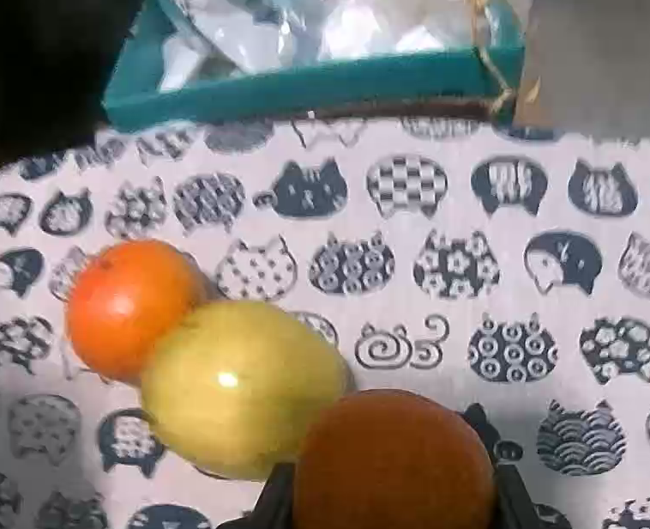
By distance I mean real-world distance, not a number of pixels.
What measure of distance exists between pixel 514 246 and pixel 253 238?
0.436 ft

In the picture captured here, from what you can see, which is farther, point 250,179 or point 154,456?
point 250,179

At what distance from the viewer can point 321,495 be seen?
9.0 cm

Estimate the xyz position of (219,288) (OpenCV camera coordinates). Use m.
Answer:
(-0.053, 0.011, 0.266)

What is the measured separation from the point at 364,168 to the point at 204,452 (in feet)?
0.547

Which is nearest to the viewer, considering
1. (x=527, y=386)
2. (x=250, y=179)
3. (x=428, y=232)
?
(x=527, y=386)

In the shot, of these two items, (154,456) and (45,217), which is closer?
(154,456)

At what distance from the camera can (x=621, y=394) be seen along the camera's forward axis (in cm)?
20.3

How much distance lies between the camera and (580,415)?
0.203m

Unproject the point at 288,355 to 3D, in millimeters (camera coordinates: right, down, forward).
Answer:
(-13, 31, 181)

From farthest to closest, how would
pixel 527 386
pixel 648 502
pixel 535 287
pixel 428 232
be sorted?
pixel 428 232, pixel 535 287, pixel 527 386, pixel 648 502

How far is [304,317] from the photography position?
251 mm

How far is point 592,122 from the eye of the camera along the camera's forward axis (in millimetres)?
855

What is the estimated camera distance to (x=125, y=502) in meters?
0.209

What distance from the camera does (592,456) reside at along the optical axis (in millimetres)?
191

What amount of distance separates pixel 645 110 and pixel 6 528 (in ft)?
3.630

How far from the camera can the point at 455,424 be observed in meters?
0.096

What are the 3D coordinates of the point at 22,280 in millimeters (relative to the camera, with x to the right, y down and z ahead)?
(-182, 3, 281)

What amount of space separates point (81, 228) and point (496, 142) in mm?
242

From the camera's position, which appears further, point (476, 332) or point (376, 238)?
point (376, 238)

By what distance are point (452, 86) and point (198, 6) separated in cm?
24.3

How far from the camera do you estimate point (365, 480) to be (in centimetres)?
8.8

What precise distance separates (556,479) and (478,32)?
32.2 cm
